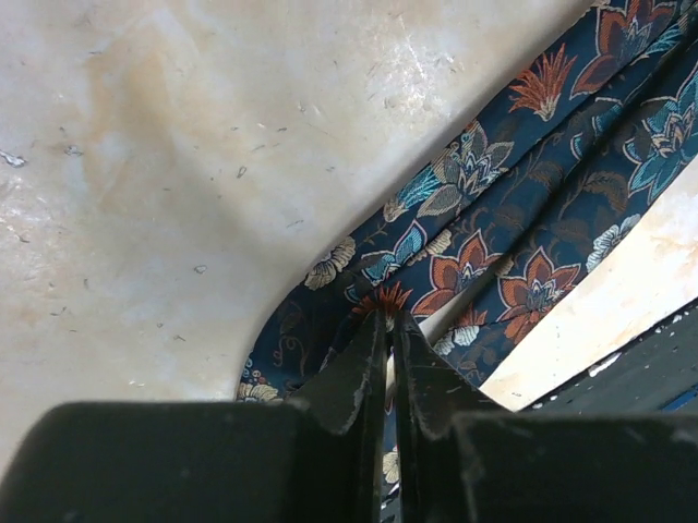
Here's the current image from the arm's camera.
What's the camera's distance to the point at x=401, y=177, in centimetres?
Its depth is about 13.2 centimetres.
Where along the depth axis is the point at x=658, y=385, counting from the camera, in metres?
Its depth is about 0.219 metres.
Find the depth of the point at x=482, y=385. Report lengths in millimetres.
About 90 millimetres from the camera.
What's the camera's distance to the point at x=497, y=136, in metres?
Approximately 0.130 metres.
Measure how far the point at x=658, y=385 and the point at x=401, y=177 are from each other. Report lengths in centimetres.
Straight line: 18.4 centimetres.
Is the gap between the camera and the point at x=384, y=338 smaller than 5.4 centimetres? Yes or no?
no
